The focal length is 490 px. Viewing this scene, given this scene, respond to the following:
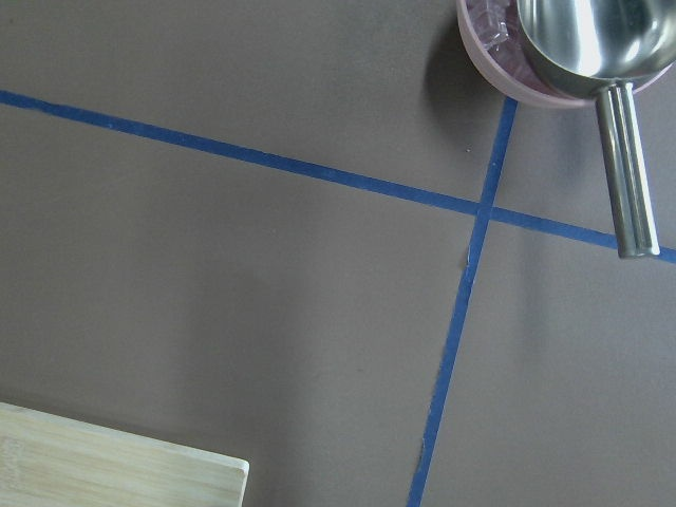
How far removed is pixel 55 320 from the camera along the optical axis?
372 mm

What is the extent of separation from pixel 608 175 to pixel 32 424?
42.1 cm

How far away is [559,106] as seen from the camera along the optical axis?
315 mm

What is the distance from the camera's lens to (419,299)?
374 millimetres

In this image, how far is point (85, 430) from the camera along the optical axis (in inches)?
14.15

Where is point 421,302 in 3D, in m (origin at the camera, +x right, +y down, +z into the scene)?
(0.063, 0.039, 0.374)

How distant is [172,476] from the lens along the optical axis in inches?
14.23

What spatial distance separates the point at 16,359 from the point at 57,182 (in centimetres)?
13.9

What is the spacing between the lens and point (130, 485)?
360mm

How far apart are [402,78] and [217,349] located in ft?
0.821

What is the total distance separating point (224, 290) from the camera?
1.225ft

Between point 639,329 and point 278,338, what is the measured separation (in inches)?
10.94

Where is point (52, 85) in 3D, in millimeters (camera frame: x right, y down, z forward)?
(-218, -127, 370)

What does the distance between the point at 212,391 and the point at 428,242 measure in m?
0.200

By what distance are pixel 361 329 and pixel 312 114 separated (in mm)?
168

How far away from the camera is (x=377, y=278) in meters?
0.374

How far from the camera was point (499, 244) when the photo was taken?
37.4 cm

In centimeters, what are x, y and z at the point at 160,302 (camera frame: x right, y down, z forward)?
(-13.7, 3.9, 37.3)
